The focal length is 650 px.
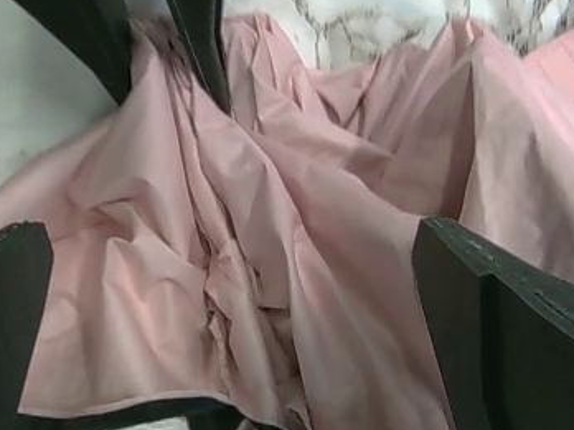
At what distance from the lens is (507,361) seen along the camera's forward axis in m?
0.102

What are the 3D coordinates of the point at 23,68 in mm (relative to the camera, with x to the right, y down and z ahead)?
(-97, -54, 231)

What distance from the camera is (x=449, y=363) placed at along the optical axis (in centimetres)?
13.2

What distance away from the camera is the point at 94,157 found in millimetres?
197

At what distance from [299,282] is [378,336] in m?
0.025

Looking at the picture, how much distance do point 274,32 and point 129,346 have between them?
0.414ft

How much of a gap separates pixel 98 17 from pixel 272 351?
4.24 inches

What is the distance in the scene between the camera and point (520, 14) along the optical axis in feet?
0.946

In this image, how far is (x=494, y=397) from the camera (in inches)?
4.28

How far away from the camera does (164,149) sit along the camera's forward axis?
187mm

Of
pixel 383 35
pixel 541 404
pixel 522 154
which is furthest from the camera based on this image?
pixel 383 35

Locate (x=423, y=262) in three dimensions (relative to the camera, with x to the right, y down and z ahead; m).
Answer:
(0.031, 0.011, 0.149)

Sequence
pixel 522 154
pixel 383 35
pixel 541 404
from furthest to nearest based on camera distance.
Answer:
1. pixel 383 35
2. pixel 522 154
3. pixel 541 404

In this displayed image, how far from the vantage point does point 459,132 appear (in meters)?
0.192

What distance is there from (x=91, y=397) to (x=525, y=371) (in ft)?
0.431

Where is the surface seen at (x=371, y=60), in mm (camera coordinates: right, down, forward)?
(36, -65, 269)

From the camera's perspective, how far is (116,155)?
0.190 metres

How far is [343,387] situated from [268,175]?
6.2cm

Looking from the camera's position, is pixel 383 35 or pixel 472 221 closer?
pixel 472 221

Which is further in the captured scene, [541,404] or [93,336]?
[93,336]

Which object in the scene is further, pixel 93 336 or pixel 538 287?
pixel 93 336

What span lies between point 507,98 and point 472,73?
0.012 m

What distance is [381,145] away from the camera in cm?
23.5
